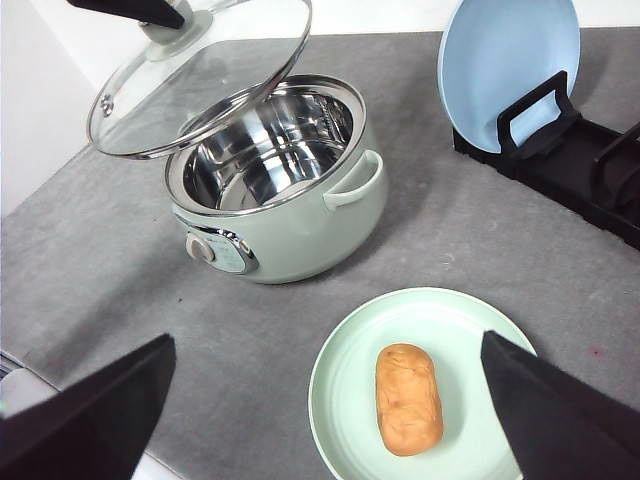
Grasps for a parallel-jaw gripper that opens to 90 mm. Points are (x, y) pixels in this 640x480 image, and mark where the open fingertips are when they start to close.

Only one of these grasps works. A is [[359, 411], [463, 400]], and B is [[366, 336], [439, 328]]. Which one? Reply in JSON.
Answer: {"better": "A", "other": "misses"}

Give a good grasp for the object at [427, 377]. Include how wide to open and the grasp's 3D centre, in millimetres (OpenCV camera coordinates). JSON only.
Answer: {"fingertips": [[367, 405], [453, 395]], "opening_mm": 72, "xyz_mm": [68, 137, 383]}

